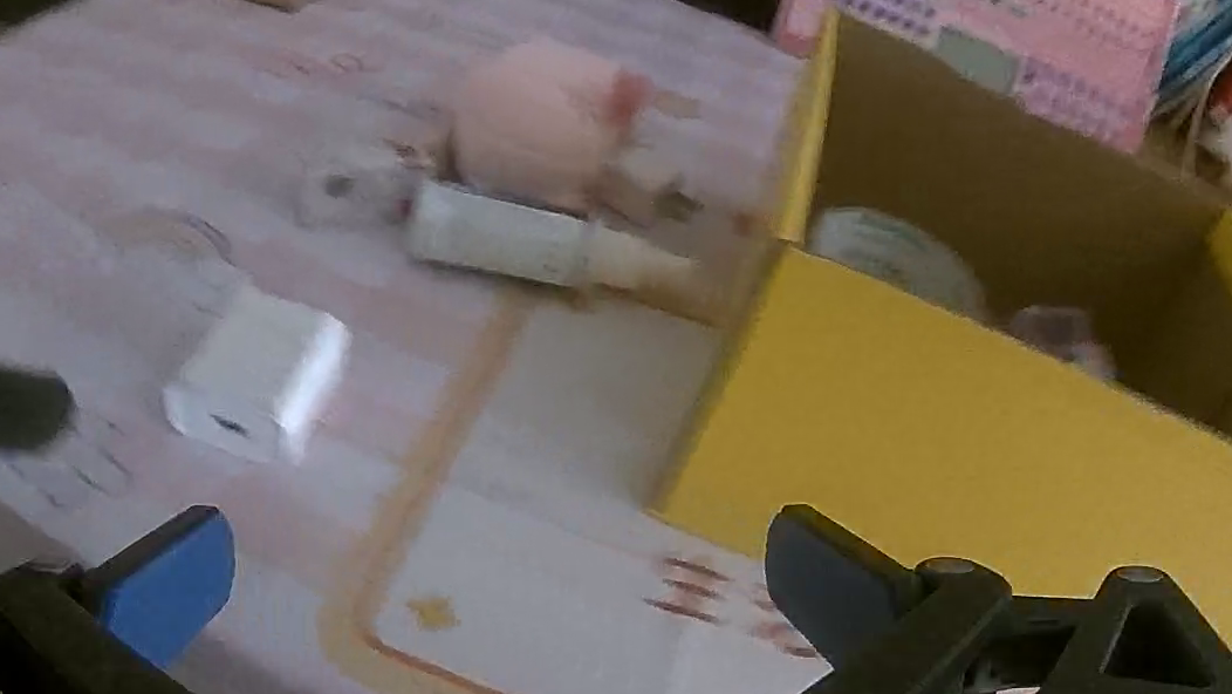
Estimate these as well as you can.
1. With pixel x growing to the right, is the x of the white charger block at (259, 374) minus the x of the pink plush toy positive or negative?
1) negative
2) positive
1)
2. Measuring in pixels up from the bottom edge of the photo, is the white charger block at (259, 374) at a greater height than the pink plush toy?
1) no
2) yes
1)
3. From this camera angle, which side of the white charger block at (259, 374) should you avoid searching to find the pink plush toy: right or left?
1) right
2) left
2)
